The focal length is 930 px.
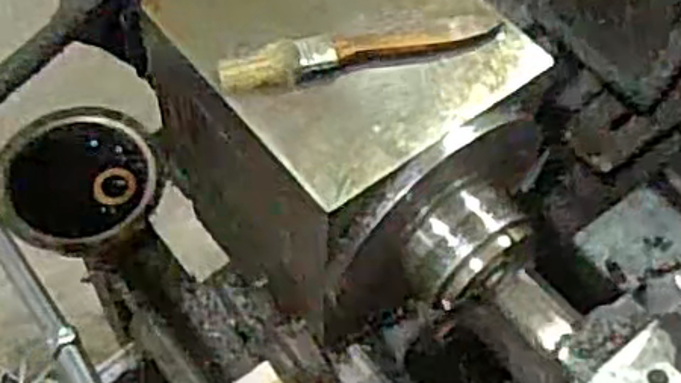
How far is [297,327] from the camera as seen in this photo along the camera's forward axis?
0.59m

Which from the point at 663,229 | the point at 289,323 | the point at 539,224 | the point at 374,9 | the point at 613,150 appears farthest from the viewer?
the point at 663,229

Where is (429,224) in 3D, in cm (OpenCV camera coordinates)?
(4.8, 1.8, 51.1)

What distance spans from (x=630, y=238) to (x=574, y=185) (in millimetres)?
338

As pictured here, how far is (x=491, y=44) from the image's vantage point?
50.6 centimetres

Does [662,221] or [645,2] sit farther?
[662,221]

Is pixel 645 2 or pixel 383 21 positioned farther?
pixel 645 2

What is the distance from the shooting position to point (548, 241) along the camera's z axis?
81.3 centimetres

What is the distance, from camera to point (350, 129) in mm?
470

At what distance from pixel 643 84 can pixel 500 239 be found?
0.25m

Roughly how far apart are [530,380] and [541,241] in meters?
0.19

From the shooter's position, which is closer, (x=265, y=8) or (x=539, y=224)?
(x=265, y=8)

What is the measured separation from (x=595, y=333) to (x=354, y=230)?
0.19 meters

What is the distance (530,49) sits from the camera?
1.671 ft

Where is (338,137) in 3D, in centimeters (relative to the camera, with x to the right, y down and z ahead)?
(-0.1, -2.7, 46.9)

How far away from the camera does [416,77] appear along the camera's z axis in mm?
488

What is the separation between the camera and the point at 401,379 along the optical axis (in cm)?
58.4

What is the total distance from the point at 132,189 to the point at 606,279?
55.5 cm

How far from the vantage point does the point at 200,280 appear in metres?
0.75

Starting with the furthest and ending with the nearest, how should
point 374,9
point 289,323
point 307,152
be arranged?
point 289,323 > point 374,9 > point 307,152

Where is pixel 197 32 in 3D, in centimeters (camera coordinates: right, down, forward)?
(-7.7, -8.5, 49.9)

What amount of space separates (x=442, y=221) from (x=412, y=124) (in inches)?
2.51

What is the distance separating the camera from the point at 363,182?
456 mm
